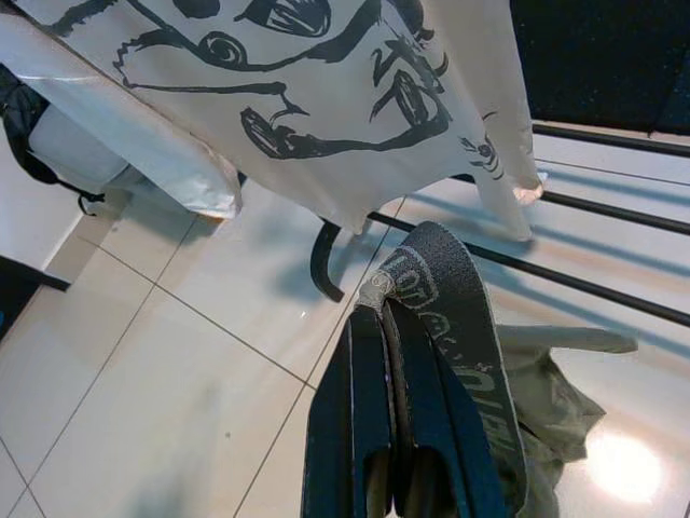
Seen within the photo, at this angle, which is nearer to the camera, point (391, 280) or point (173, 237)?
point (391, 280)

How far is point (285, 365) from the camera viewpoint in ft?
2.866

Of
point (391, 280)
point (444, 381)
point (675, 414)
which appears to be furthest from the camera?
point (675, 414)

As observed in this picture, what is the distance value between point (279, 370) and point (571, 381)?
0.525 m

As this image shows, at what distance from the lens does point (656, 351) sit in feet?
1.972

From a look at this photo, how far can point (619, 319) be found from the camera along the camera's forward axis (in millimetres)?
637

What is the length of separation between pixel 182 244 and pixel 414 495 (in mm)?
1188

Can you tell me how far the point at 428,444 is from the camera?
0.069m

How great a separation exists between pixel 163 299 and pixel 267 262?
1.060 ft

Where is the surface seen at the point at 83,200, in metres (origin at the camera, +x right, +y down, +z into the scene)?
(-0.748, -0.153, 1.252)

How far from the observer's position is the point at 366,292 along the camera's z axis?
11.0cm

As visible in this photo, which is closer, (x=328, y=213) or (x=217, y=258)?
(x=328, y=213)

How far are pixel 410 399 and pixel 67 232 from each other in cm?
144.9

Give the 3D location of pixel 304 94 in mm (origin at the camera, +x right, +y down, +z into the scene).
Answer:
(-36, -148, 406)

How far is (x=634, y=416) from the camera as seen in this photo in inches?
22.92

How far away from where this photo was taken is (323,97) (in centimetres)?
40.9

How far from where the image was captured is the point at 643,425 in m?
0.574

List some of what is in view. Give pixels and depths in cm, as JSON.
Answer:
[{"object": "dark waistband", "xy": [447, 286], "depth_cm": 11.5}]
